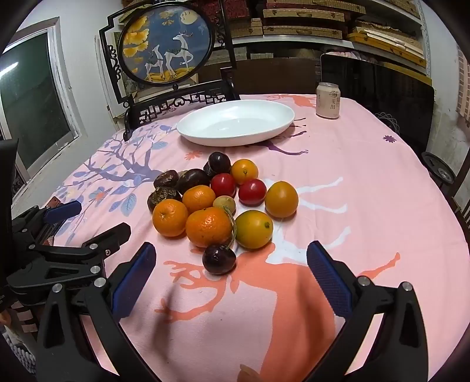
Q1. Check whether the dark cherry near (219,259) measures more than 15 mm from side to side.
A1. yes

Q2. From the camera's point of view, which is nearer: the dark cherry near (219,259) or the white plate?
A2. the dark cherry

Q3. Please tell me the depth of the orange near (170,214) as seen from the camera. Measure in millimeters.
A3. about 172 mm

Q4. Estimate the true distance between the orange near (170,214) and the dark cherry near (219,259). Measure in millimeters.
A4. about 70 mm

